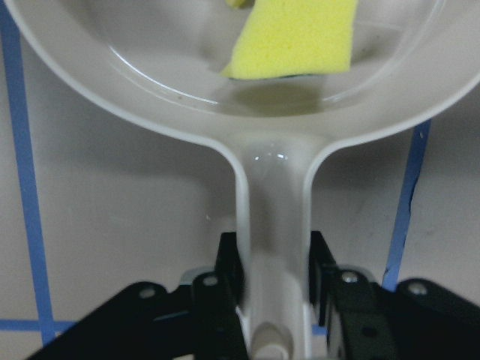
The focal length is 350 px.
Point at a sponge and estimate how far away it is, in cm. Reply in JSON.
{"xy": [289, 37], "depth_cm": 16.6}
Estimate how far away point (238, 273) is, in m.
0.128
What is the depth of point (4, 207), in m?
0.210
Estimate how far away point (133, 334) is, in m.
0.090
